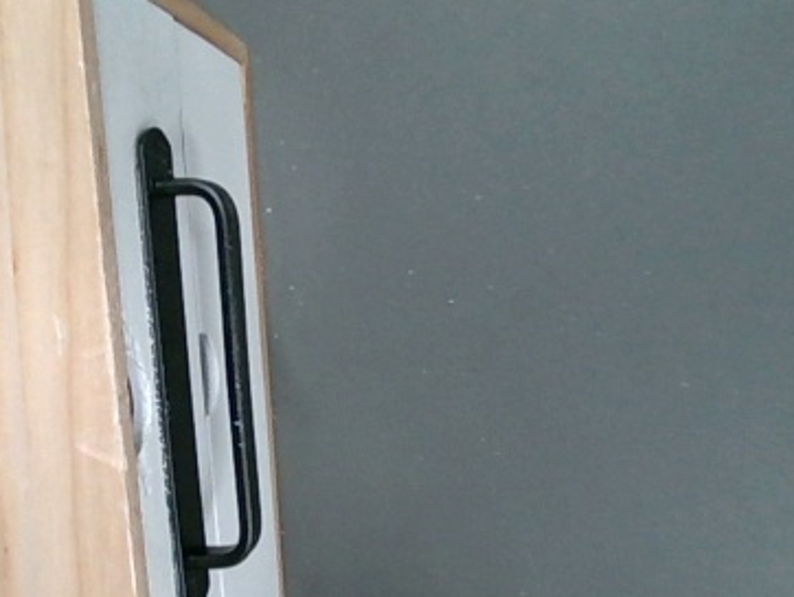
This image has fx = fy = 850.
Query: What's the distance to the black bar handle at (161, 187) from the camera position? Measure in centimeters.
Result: About 33.9 cm.
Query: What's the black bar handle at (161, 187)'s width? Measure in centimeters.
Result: Maybe 3.7 cm.
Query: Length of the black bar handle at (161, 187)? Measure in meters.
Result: That's around 0.164 m.
